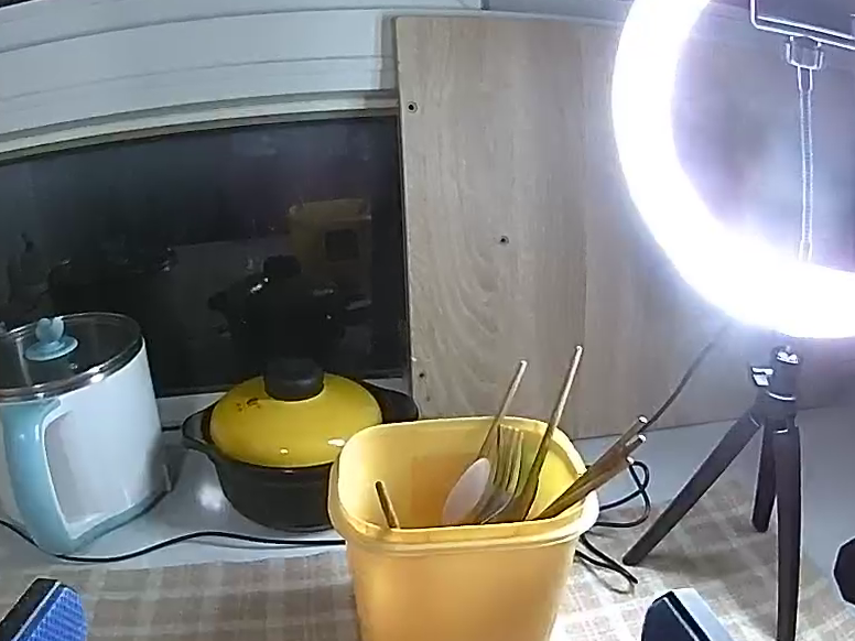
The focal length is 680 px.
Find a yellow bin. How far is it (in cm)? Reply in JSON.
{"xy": [463, 563], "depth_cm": 34.2}
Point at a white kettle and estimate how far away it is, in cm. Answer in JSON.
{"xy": [69, 431], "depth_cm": 50.2}
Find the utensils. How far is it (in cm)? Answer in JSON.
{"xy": [515, 489], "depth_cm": 41.6}
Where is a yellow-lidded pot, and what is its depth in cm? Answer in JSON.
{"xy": [295, 431], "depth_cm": 53.1}
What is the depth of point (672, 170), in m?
0.363
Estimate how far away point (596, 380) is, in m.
0.656
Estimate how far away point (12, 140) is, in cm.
54.9
